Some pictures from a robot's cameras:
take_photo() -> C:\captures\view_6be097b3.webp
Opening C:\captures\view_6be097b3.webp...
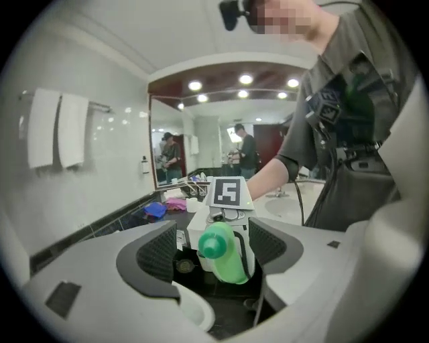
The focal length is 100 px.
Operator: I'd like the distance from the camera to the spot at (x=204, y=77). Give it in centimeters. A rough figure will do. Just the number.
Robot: 75
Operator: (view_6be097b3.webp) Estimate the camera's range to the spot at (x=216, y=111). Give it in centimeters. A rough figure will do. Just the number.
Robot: 207
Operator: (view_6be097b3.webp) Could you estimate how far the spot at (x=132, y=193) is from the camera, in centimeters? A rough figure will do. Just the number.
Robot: 73
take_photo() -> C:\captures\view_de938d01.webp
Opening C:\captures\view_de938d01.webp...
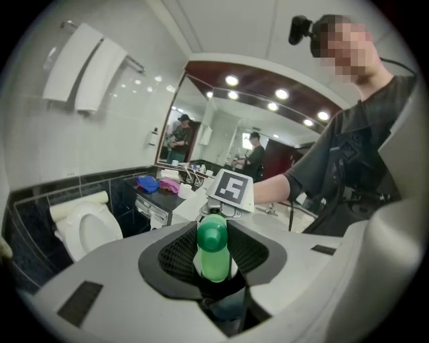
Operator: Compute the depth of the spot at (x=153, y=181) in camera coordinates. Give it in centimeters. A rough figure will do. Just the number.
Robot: 79
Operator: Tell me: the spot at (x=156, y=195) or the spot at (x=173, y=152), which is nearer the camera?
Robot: spot at (x=156, y=195)
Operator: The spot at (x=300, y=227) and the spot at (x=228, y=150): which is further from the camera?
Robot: spot at (x=228, y=150)
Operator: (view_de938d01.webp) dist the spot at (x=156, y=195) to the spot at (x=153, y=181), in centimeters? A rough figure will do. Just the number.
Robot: 15
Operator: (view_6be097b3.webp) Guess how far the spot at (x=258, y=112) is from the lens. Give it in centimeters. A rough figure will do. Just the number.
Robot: 191
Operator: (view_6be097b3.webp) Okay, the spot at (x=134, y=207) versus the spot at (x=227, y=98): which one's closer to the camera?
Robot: spot at (x=134, y=207)
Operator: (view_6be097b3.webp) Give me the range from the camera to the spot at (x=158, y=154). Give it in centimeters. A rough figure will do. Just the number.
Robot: 103
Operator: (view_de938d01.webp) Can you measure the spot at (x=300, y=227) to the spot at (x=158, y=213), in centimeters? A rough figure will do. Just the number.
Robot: 131
